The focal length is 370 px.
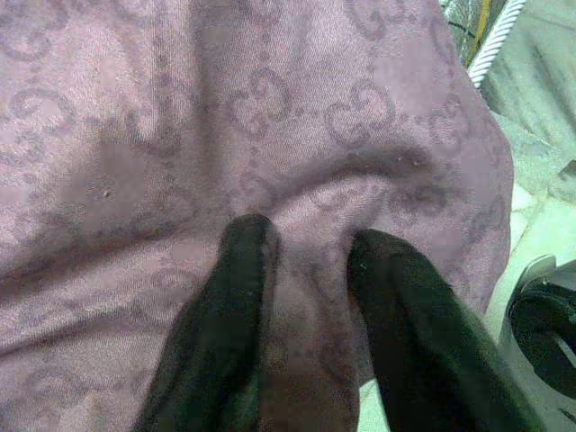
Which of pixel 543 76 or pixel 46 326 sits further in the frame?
pixel 543 76

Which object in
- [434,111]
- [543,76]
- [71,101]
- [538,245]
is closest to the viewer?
[71,101]

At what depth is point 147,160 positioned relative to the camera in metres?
0.09

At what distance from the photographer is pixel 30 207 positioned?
0.08 metres

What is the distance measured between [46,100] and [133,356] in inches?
2.46

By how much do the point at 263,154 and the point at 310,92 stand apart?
2.0 cm

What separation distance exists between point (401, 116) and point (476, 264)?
55 mm

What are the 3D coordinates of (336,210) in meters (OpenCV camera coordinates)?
(0.012, -0.001, 0.100)

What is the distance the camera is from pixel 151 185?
3.51 inches

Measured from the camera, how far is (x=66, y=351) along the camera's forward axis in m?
0.09

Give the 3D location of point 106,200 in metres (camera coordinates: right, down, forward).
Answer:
(-0.043, -0.003, 0.085)

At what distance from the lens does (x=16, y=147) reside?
0.08 m

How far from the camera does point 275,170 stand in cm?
9.9

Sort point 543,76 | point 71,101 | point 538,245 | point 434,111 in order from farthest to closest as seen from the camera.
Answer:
1. point 543,76
2. point 538,245
3. point 434,111
4. point 71,101

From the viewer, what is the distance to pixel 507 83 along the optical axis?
683 mm

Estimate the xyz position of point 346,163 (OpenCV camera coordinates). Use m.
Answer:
(0.015, -0.014, 0.100)

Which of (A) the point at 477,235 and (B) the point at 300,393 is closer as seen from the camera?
(B) the point at 300,393

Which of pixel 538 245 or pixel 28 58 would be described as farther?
pixel 538 245

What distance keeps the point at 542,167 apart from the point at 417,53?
0.68m

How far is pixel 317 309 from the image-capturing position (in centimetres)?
9.4

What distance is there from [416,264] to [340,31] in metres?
0.06

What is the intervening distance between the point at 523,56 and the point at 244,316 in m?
0.86

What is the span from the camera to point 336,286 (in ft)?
0.31
